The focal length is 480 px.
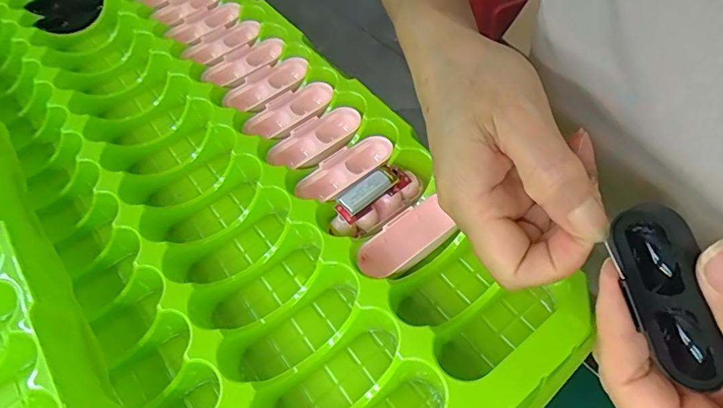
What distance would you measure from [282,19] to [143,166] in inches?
5.39

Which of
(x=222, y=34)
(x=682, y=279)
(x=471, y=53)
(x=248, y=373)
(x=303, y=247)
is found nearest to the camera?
(x=682, y=279)

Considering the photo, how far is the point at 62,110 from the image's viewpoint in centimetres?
31.6

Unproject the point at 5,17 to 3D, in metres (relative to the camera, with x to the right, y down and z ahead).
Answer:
(-0.271, -0.142, 0.377)

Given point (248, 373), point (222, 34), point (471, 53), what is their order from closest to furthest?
point (471, 53) → point (248, 373) → point (222, 34)

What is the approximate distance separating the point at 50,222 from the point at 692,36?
0.346 m

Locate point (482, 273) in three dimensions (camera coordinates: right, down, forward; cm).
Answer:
(6.3, 3.6, 24.5)

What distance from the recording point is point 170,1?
1.211 feet

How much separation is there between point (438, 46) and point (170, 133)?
19.2cm

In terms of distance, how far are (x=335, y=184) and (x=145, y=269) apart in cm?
10.9

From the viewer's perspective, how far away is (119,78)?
35.7 cm

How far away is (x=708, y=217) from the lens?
182mm

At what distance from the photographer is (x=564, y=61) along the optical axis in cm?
23.0

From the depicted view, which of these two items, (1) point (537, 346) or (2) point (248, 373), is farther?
(2) point (248, 373)

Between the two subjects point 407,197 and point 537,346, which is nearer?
point 537,346

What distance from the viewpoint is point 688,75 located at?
0.588ft

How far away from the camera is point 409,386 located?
0.218m

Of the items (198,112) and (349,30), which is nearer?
(198,112)

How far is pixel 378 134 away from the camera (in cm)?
28.6

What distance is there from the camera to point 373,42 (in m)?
1.395

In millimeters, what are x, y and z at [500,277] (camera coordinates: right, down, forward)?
(54, 28, 182)

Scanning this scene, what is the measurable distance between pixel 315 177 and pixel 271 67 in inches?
3.83

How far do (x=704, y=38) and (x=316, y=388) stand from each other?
217 mm
